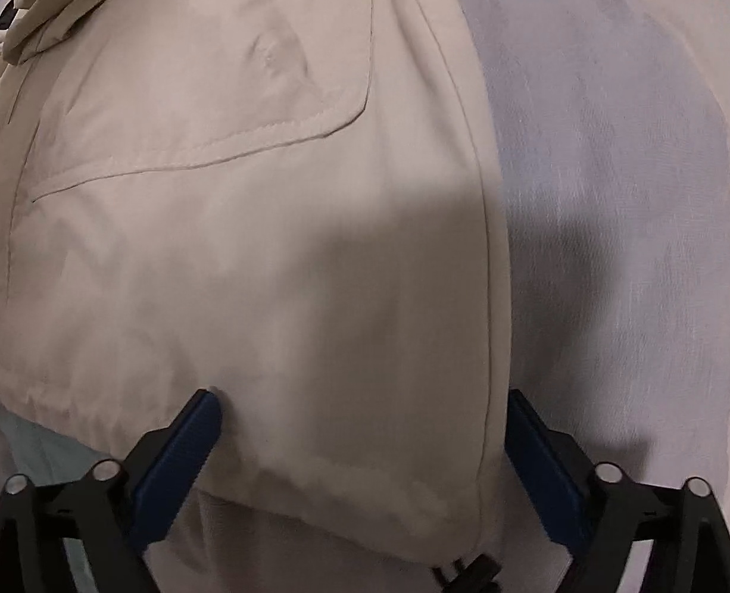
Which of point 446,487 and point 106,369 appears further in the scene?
point 106,369

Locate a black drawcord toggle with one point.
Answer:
(465, 577)

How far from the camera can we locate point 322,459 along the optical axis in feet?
0.366

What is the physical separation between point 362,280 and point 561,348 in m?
0.068

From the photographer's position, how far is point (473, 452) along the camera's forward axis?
0.095m

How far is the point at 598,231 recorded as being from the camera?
0.346 ft

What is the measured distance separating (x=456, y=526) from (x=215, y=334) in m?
0.104

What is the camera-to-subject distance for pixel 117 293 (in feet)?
0.450

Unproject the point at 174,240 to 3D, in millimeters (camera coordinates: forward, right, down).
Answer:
(129, -75, -22)

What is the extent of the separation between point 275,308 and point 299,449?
0.157ft

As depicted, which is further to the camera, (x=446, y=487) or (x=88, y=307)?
(x=88, y=307)

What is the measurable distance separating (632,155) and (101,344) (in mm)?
238

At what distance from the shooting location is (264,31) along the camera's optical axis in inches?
4.91

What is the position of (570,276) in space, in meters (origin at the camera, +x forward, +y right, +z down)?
(0.107, 0.067, -0.007)

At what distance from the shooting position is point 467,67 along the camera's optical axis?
0.314 ft

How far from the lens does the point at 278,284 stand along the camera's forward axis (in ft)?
0.390

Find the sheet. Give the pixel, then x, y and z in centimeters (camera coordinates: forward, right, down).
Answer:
(650, 206), at (10.1, 10.4, -3.3)

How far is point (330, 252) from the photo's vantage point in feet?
0.379
